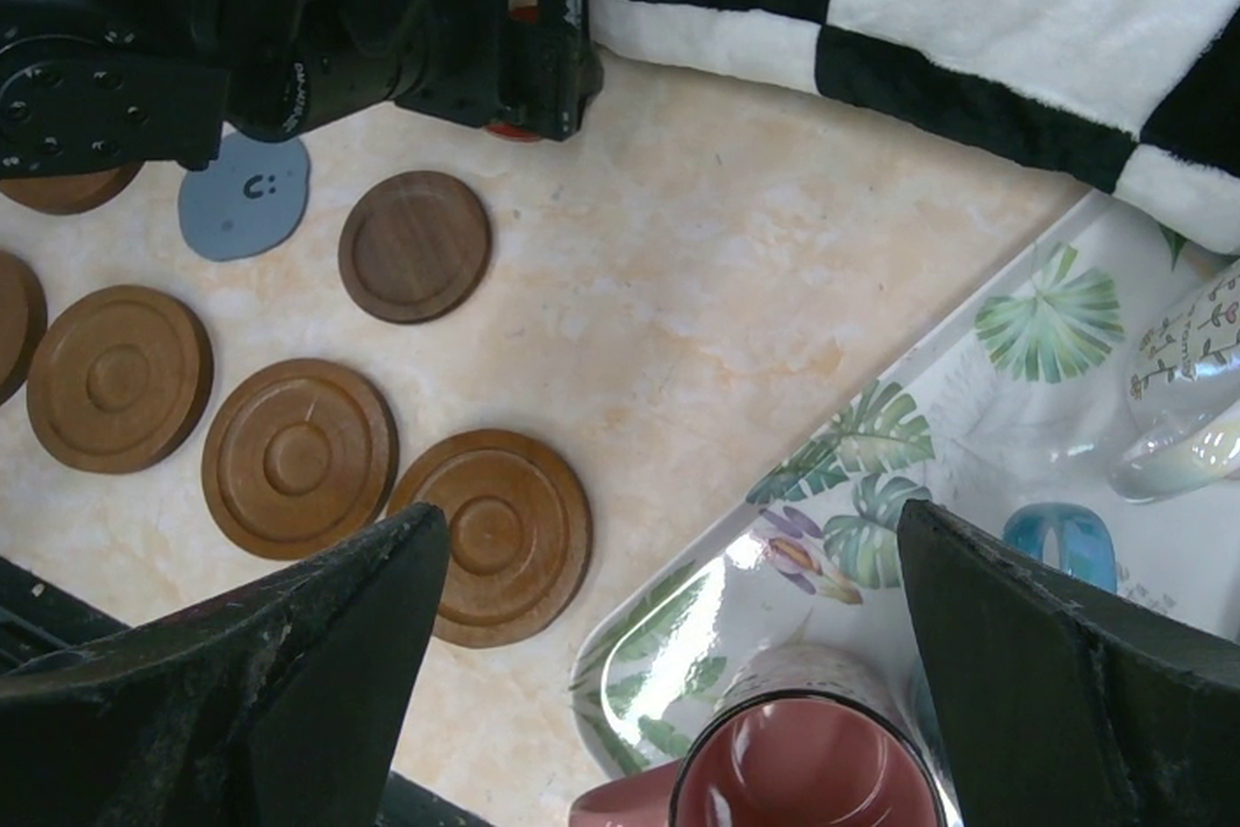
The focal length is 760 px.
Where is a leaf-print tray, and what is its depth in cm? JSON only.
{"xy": [984, 430], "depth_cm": 36.5}
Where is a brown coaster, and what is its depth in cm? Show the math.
Location: (491, 475)
Opposite edges: (462, 436), (535, 632)
Apparent size = sqrt((535 - 462)^2 + (632 - 436)^2) = 209 px
Real size ≈ 10.6 cm
Depth = focal length * real size / apparent size = 760 * 10.6 / 209 = 38.5 cm
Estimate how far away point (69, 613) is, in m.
0.422
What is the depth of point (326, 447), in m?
0.405
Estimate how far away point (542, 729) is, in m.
0.374
